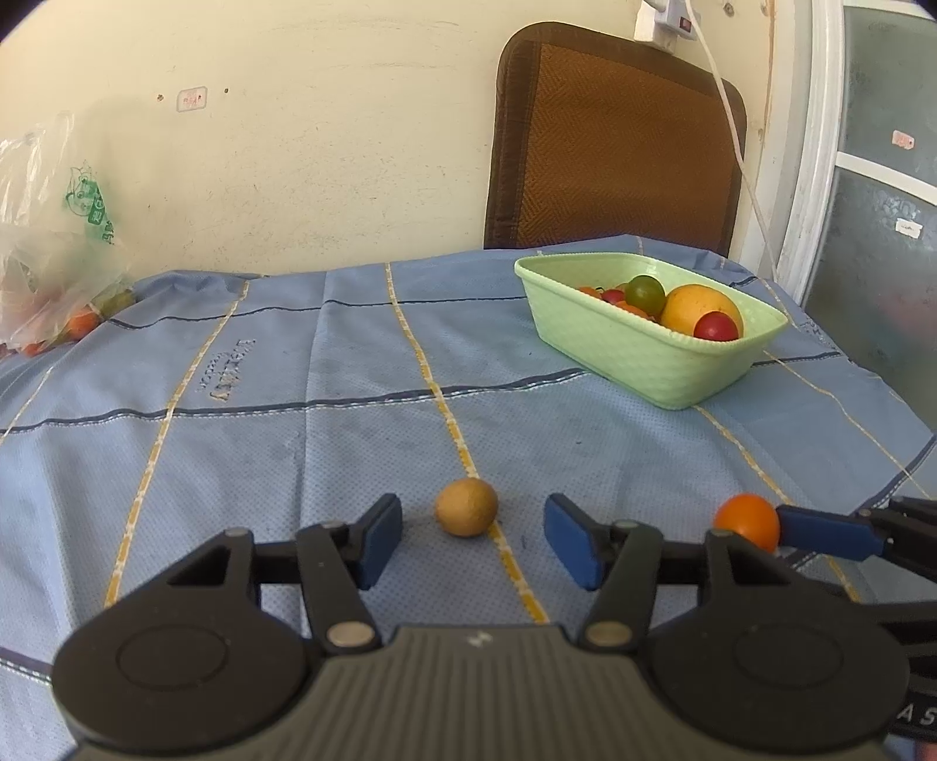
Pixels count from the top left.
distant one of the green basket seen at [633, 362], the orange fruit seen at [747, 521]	The green basket
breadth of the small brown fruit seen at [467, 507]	0.9in
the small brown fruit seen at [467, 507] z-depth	6.0in
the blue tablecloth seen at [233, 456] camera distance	7.2in
